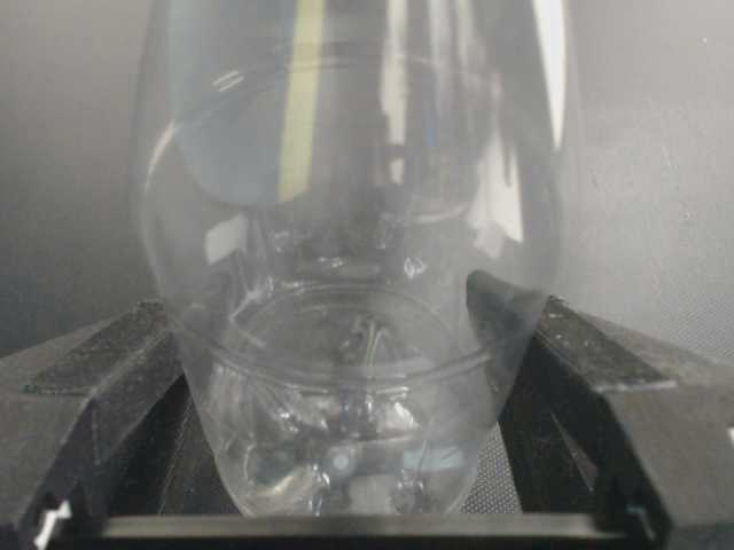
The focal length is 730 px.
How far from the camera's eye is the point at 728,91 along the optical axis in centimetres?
23.1

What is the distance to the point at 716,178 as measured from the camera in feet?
0.698
